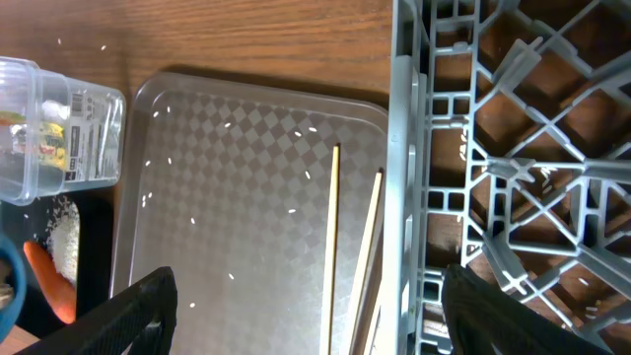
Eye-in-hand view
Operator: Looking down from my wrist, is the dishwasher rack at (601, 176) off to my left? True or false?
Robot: False
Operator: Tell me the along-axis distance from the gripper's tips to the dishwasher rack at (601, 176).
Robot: 100 millimeters
